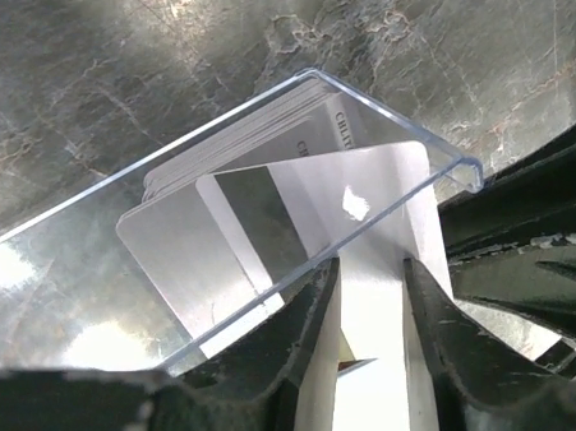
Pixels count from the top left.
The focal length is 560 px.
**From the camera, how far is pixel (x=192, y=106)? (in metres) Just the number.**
0.145

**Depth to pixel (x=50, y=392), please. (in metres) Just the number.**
0.035

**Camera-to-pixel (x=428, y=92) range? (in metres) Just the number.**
0.180

